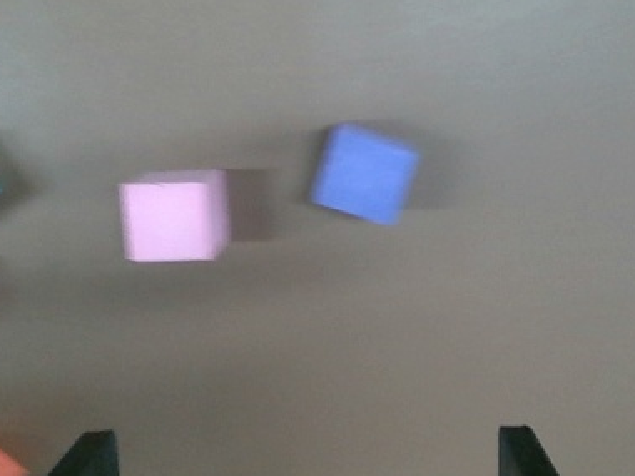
the surface at (515, 107) distance to camera	50.5 centimetres
the surface at (239, 112) range from camera	52.6 centimetres
the surface at (615, 69) camera range	49.0 centimetres
the surface at (233, 137) camera depth	53.2 centimetres
viewer distance to the surface at (0, 273)	58.1 centimetres
the surface at (134, 134) distance from viewpoint	53.8 centimetres
